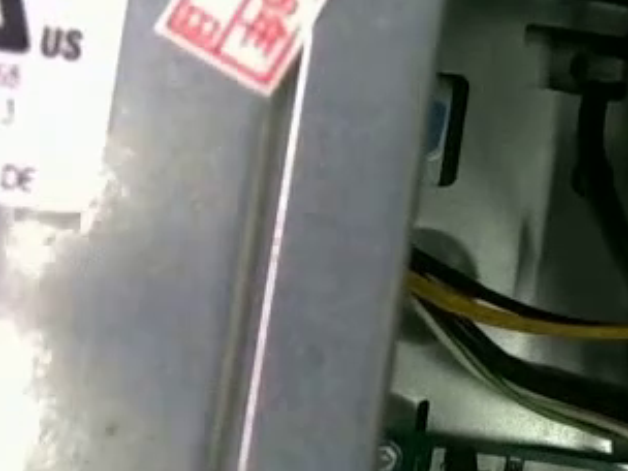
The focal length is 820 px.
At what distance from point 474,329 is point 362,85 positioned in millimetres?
136

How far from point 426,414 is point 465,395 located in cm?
1.0

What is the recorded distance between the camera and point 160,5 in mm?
43

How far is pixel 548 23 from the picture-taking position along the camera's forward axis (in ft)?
0.65

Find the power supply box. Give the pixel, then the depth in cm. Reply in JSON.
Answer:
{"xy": [87, 195], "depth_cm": 4.2}

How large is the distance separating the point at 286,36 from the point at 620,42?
176 mm

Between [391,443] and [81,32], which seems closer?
[81,32]

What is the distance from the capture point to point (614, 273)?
19.4cm

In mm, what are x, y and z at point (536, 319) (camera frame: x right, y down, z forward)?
(42, 16, 151)

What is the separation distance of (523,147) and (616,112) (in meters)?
0.02

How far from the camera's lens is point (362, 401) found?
4.1 centimetres

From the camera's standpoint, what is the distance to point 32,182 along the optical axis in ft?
0.14

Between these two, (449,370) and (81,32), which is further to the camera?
(449,370)

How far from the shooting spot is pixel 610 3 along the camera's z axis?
0.20 meters

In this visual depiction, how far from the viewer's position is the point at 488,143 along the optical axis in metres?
0.20

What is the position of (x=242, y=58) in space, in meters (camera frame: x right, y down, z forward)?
(-0.004, -0.009, 0.043)

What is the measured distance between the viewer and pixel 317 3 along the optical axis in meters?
0.04
